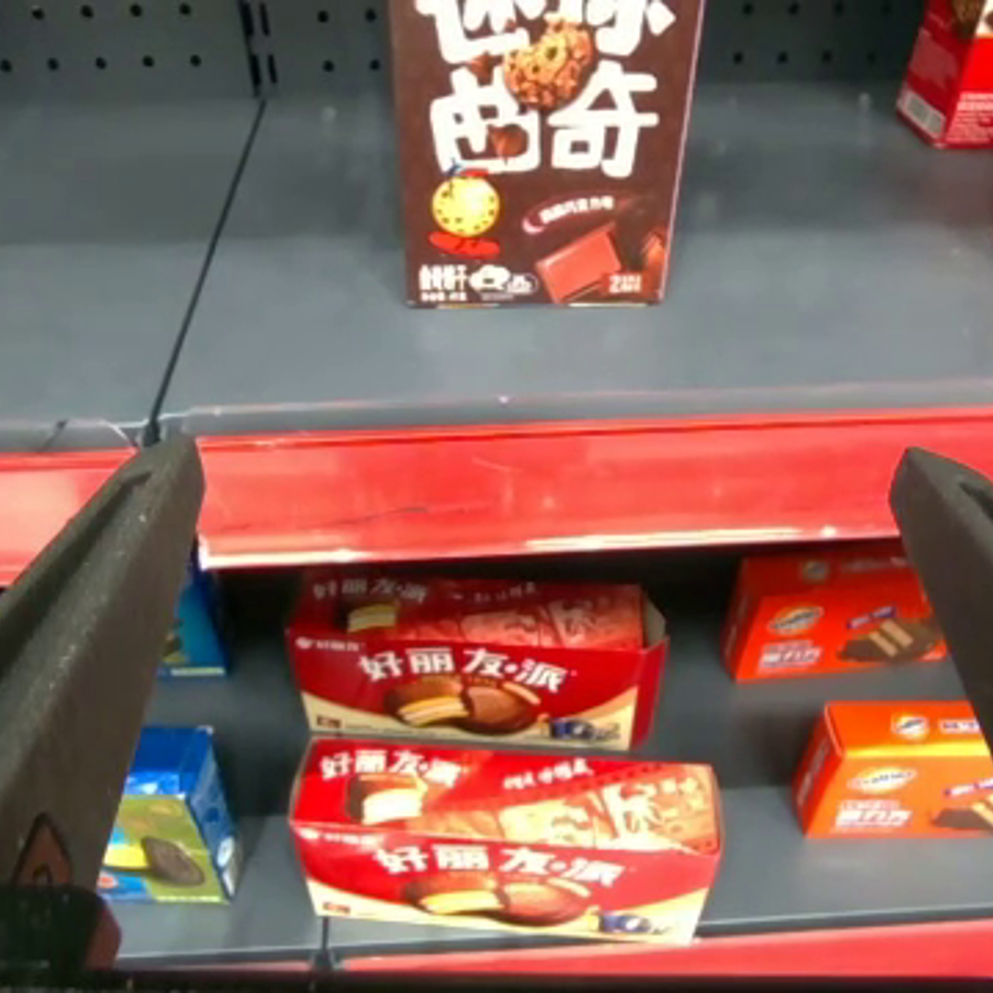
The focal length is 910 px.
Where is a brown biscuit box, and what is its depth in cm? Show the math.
Position in the image: (539, 81)
Edge pixels: (401, 153), (682, 153)
Apparent span = 682 - 401 = 281 px
Physical span: about 9.0 cm
Distance = focal length * physical span / apparent span = 910 * 9.0 / 281 = 29.1 cm
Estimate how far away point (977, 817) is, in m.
0.597
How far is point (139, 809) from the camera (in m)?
0.513
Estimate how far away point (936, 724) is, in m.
0.565
